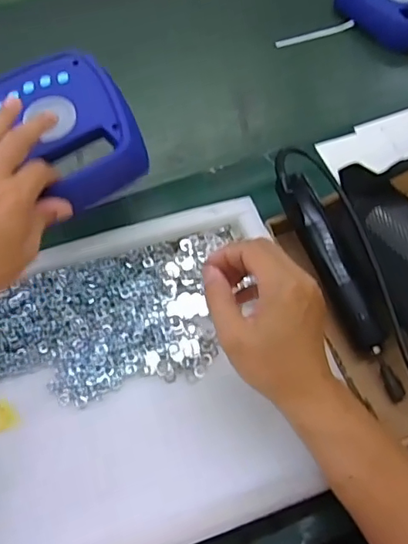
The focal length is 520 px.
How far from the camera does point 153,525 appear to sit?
1.491 ft

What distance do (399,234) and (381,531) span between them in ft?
0.910

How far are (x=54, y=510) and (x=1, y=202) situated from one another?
0.257 meters

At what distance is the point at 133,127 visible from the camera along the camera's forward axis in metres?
0.510

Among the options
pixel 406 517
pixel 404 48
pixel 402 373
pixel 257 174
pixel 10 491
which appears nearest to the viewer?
pixel 406 517

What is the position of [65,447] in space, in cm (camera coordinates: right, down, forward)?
(-12.1, 15.2, 47.1)

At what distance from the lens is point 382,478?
1.304ft

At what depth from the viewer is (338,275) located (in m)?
0.535

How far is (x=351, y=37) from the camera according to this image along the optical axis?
0.776 metres

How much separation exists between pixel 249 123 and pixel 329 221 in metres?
0.224

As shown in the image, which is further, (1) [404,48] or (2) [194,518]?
(1) [404,48]

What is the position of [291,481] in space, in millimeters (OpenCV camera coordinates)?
(73, 172, 456)

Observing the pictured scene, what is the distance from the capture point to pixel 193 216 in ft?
1.883

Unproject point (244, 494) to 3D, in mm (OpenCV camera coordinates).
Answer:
(33, 185, 461)

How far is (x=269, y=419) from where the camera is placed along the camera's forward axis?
18.92 inches

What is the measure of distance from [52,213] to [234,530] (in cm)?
30.8

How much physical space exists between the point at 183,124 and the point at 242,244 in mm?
338

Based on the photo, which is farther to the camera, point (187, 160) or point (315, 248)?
point (187, 160)

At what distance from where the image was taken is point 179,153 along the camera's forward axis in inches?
27.00

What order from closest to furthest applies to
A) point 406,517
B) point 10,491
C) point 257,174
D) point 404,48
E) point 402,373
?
point 406,517 → point 10,491 → point 402,373 → point 257,174 → point 404,48

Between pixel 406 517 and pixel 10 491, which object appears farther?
pixel 10 491

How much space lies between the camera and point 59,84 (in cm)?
52.1

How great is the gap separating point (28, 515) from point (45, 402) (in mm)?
89
